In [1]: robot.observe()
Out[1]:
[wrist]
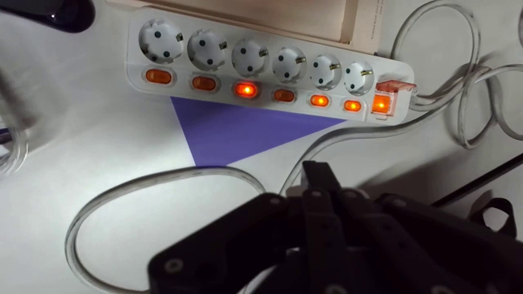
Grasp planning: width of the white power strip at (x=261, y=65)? about 7.4 cm
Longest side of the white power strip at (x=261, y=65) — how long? about 31.2 cm
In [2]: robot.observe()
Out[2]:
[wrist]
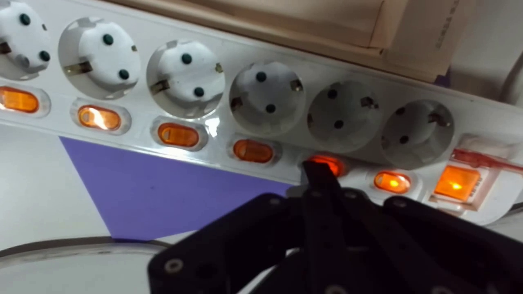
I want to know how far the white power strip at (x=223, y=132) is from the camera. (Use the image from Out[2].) about 16.5 cm
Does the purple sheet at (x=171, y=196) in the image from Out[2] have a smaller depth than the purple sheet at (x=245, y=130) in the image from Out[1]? yes
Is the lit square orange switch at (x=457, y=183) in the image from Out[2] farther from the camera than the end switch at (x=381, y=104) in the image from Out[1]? no
